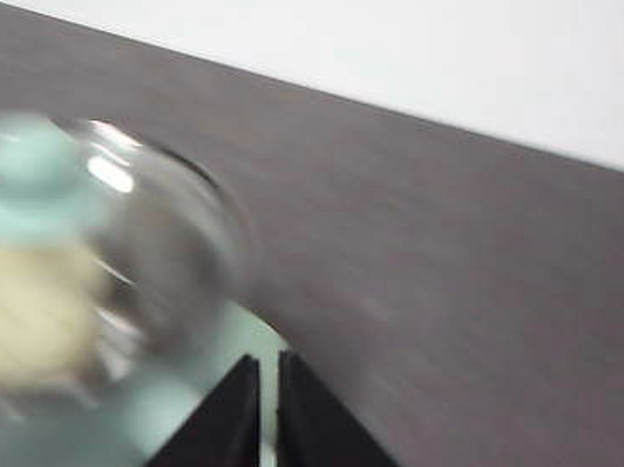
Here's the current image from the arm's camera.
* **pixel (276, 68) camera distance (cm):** 74.9
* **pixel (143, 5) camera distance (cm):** 75.9
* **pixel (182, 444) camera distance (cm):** 9.2
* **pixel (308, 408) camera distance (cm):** 10.1
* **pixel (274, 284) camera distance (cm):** 49.6
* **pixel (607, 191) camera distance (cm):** 64.8
